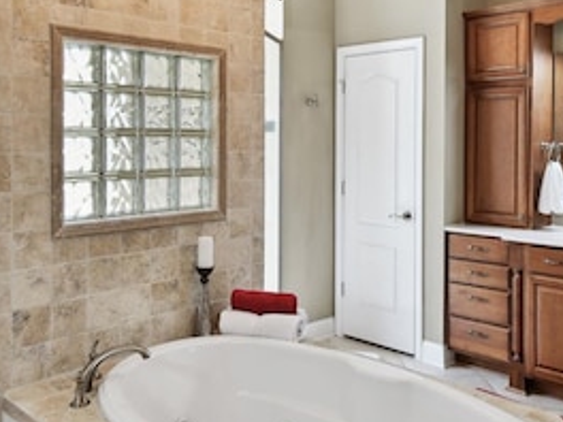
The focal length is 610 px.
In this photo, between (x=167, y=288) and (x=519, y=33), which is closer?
(x=167, y=288)

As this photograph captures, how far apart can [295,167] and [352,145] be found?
441 millimetres

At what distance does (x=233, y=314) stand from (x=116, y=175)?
2.66ft

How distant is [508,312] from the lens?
3.50 meters

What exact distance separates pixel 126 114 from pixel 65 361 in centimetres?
104

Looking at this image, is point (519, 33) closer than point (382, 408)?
No

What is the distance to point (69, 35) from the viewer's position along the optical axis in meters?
2.42

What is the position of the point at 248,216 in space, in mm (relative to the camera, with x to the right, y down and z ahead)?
(-158, 15, 3121)

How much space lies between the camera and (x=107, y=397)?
2.16 metres

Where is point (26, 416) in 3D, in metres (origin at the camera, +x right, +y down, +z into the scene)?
(-0.86, 0.69, 2.21)

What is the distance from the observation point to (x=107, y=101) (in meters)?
2.58

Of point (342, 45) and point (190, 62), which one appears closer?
point (190, 62)

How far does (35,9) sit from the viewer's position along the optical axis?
2341 mm

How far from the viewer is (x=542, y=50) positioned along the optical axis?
11.7 ft

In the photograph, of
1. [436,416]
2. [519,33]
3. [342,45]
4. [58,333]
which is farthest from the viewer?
[342,45]

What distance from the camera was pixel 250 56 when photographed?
3.03 m

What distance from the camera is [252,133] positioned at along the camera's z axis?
10.1 ft

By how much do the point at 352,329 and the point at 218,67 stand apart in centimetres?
225

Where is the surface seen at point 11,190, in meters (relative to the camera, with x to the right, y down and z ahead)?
(-1.00, -0.09, 2.35)

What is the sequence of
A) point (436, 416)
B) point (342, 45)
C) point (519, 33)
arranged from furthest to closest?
point (342, 45)
point (519, 33)
point (436, 416)

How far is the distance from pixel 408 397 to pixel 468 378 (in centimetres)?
166

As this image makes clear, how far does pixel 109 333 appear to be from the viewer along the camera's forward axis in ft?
8.78

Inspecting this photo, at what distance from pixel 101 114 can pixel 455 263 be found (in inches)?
90.1
